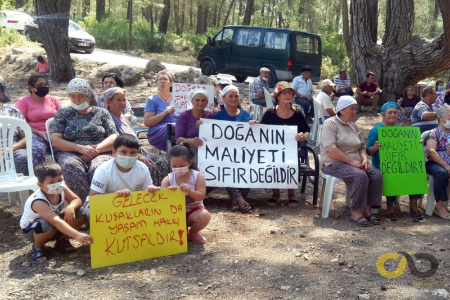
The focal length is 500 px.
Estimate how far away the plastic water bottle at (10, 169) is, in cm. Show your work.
Endpoints: (9, 156), (12, 182)
Physical span: about 25.3 cm
Span in pixels = sqrt((12 - 9)^2 + (182 - 156)^2) = 26 px
Distance = focal length * physical span / span in pixels = 500 * 25.3 / 26 = 486.5 cm
